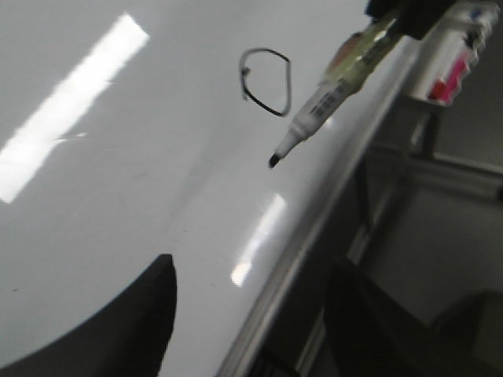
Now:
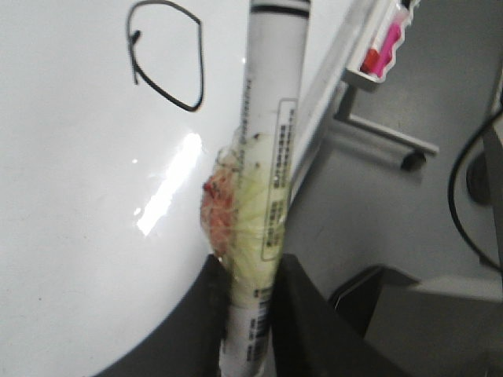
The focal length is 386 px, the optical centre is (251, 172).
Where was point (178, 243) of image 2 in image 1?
[274, 205]
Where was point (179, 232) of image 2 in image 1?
[275, 197]
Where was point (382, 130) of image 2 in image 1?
[470, 163]
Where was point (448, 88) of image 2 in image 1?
out of view
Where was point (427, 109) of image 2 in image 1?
out of view
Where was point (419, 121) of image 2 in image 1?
out of view
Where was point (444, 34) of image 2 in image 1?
out of view
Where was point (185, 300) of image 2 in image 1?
on the gripper
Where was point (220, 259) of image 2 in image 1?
on the gripper
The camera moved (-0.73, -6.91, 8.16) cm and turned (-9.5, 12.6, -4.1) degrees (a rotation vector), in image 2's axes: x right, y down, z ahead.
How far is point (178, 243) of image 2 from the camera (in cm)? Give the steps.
In image 1: (274, 205)
Lens distortion: small
Corrected for the turn = (274, 205) rotated by (9.5, -12.6, 4.1) degrees = (188, 139)
Parallax in y = 139 - 243 = -104 px
Pixels from centre = 139 - 172 = -33 px
Depth = (focal length * move down - pixels from centre * move ahead) / parallax = (386 * (-6.91) - (-33) * 8.16) / (-104) = (-2667.26 - (-269.28)) / (-104) = -2397.98 / (-104) = 23.1 cm
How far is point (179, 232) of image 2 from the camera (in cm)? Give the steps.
In image 1: (275, 197)
Lens distortion: small
Corrected for the turn = (275, 197) rotated by (9.5, -12.6, 4.1) degrees = (190, 131)
Parallax in y = 131 - 232 = -101 px
Pixels from centre = 131 - 172 = -41 px
Depth = (focal length * move down - pixels from centre * move ahead) / parallax = (386 * (-6.91) - (-41) * 8.16) / (-101) = (-2667.26 - (-334.56)) / (-101) = -2332.7 / (-101) = 23.1 cm
